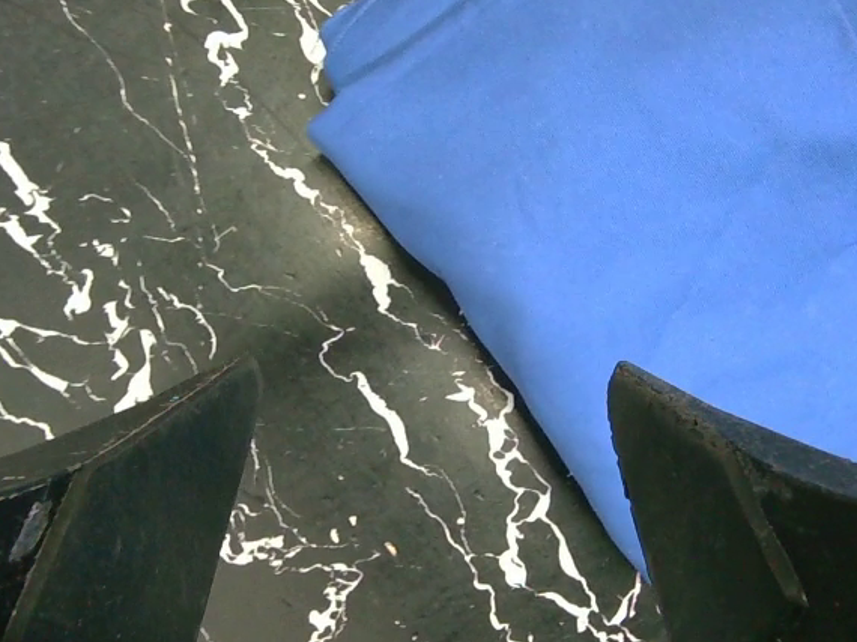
What is the projected distance from the fingertips to the cloth at (x=647, y=143) along the approach direction? [inches] Round it.
4 inches or so.
How much do the fingers need to go left or right to get in line with the cloth at (x=647, y=143)? [inches] Round it.
It's 3 inches to the right.
